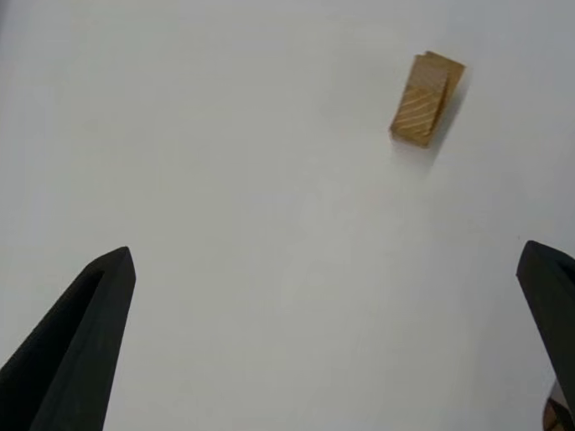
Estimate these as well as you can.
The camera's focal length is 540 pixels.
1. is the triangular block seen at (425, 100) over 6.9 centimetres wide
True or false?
false
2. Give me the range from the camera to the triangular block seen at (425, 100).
0.383 metres
